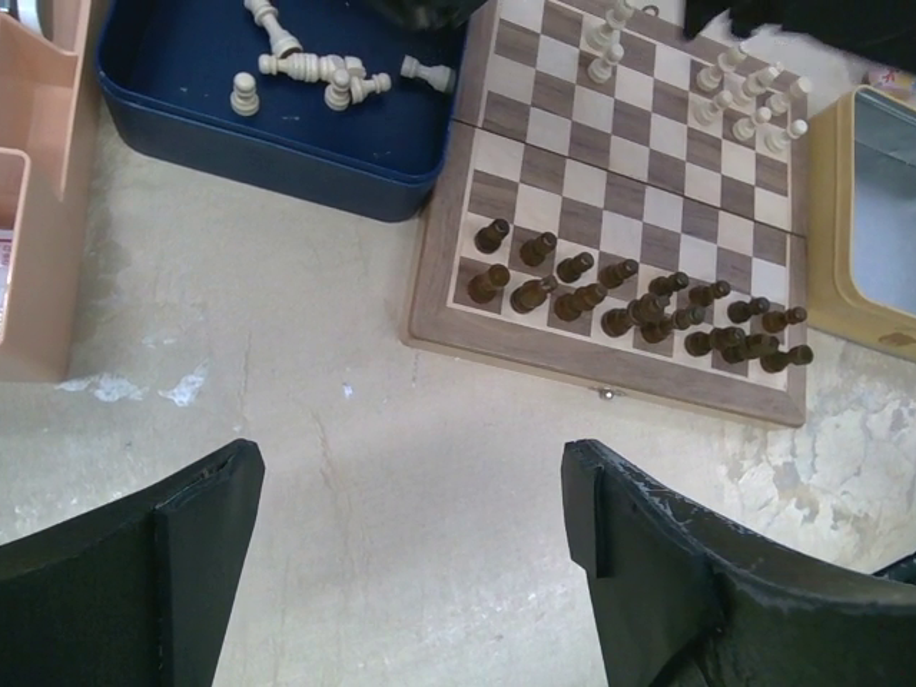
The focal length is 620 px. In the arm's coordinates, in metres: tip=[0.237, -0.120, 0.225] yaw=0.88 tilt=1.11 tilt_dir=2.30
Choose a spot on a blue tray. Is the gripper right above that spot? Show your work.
Blue tray: pixel (351, 161)
Where the gripper would land: (323, 485)
Offset right in the picture ≈ -0.003 m
Offset up in the picture ≈ 0.166 m
Picture right, in the arm's axes = (cos(yaw), sin(yaw)) = (cos(0.88), sin(0.88)) = (0.637, 0.771)
Picture up, in the arm's axes = (-sin(yaw), cos(yaw)) = (-0.771, 0.637)
Move = offset right · picture right + offset up · picture up = -0.003 · (0.637, 0.771) + 0.166 · (-0.771, 0.637) = (-0.130, 0.103) m
New position = tip + move = (0.237, -0.120) + (-0.130, 0.103) = (0.107, -0.017) m
Distance to move = √((-0.130)² + 0.103²) = 0.166 m
Lined up (within 0.02 m)? 0.166 ≥ 0.02, so no
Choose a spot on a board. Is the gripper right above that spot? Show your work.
Board: pixel (546, 179)
Where the gripper would land: (323, 485)
Offset right in the picture ≈ 0.127 m
Offset up in the picture ≈ 0.196 m
Picture right, in the arm's axes = (cos(yaw), sin(yaw)) = (cos(0.88), sin(0.88)) = (0.637, 0.771)
Picture up, in the arm's axes = (-sin(yaw), cos(yaw)) = (-0.771, 0.637)
Move = offset right · picture right + offset up · picture up = 0.127 · (0.637, 0.771) + 0.196 · (-0.771, 0.637) = (-0.070, 0.223) m
New position = tip + move = (0.237, -0.120) + (-0.070, 0.223) = (0.167, 0.103) m
Distance to move = √((-0.070)² + 0.223²) = 0.234 m
Lined up (within 0.02 m)? 0.234 ≥ 0.02, so no
